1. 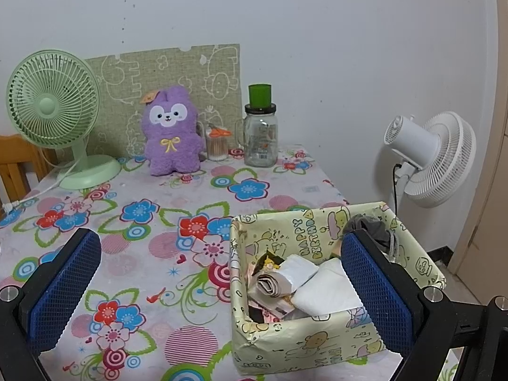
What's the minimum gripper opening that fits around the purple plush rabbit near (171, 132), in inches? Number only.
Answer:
4.9
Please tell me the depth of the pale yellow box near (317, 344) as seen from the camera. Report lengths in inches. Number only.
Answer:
7.2
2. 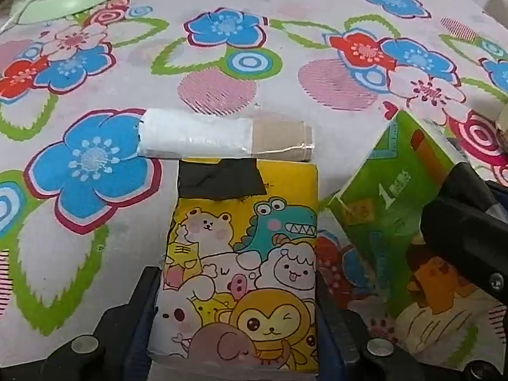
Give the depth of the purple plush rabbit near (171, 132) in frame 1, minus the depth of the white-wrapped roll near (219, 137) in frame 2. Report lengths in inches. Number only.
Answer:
18.3
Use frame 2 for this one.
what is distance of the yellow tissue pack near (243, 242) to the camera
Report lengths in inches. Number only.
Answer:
4.3
